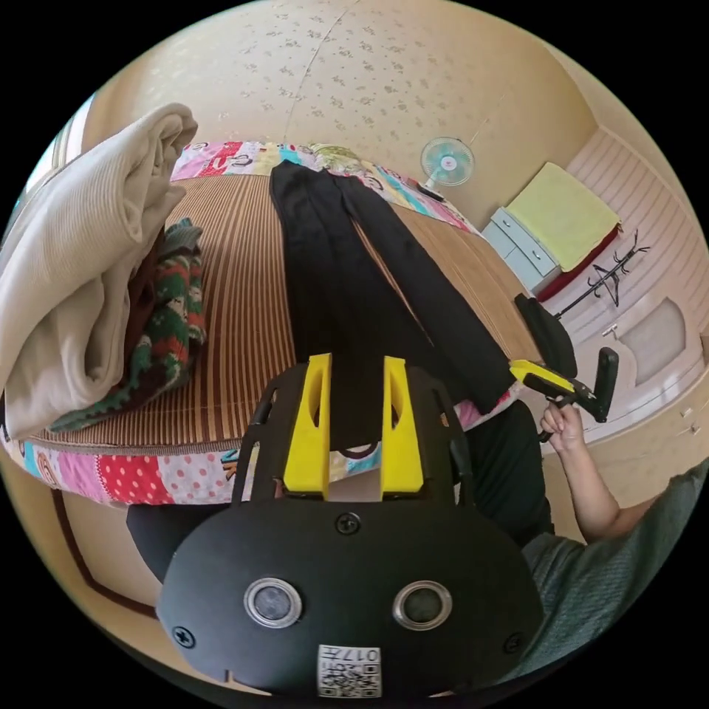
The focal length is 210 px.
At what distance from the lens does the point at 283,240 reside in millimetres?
415

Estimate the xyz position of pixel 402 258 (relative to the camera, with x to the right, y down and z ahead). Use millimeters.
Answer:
(124, -294, 540)

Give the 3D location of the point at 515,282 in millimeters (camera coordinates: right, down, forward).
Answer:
(879, -443, 914)

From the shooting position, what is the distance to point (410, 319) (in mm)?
436

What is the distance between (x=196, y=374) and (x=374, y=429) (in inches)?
10.36

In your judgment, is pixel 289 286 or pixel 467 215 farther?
pixel 467 215

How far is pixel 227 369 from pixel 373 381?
21.6cm

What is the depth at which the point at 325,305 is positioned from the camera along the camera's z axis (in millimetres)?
360

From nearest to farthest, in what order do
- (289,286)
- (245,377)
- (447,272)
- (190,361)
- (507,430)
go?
(190,361) < (245,377) < (289,286) < (507,430) < (447,272)

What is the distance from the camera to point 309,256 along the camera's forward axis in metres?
0.40

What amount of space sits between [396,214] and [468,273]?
0.37 meters

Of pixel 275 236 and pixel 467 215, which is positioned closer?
pixel 275 236

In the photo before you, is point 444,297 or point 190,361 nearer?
point 190,361

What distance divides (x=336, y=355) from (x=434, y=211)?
1.22 metres

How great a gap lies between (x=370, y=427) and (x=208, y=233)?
532 mm

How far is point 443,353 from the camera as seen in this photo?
426 millimetres

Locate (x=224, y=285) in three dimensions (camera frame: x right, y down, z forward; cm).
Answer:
(-23.6, -13.4, 30.7)

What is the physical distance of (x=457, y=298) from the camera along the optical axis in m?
0.54

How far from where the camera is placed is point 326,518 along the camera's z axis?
47 millimetres

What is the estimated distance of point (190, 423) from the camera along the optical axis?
0.665 ft

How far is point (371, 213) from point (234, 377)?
670mm

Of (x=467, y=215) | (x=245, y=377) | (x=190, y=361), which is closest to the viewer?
(x=190, y=361)

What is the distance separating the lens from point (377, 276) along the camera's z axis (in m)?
0.45
